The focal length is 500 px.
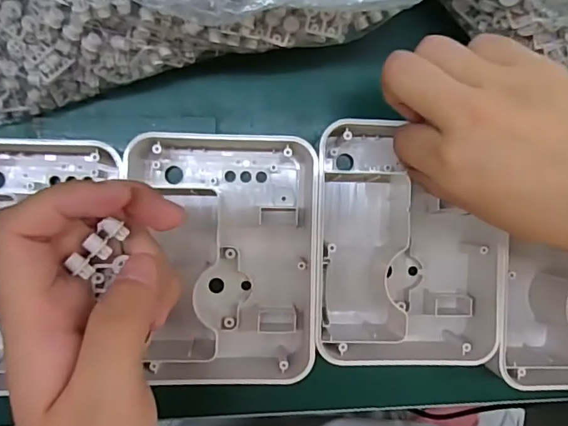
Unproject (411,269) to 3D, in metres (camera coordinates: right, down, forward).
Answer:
(0.076, 0.034, 0.298)

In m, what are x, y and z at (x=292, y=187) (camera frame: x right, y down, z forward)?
(0.005, -0.015, 0.291)

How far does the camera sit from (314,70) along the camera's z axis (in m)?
0.29

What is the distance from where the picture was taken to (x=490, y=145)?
0.680ft

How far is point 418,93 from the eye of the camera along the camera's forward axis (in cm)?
21.8

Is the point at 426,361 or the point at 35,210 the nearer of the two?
the point at 35,210

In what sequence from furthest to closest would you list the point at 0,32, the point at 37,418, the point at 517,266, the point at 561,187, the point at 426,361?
the point at 517,266 > the point at 426,361 > the point at 0,32 > the point at 561,187 > the point at 37,418

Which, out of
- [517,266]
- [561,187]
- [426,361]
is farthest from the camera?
[517,266]

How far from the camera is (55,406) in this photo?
0.15m

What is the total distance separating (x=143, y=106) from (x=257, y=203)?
87mm

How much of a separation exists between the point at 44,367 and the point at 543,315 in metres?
0.27

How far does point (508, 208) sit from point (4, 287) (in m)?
0.19

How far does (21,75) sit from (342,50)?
172mm

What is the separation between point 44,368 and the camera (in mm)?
154

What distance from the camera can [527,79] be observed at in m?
0.21

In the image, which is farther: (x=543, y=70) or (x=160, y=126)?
(x=160, y=126)

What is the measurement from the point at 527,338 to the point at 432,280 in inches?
2.74

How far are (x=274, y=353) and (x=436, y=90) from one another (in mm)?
171

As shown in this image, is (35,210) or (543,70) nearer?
(35,210)

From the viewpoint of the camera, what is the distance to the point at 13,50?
0.24 meters

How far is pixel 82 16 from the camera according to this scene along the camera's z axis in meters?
0.22

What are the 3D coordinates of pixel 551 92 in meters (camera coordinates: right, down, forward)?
(0.112, -0.050, 0.207)

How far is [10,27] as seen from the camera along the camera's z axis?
229mm
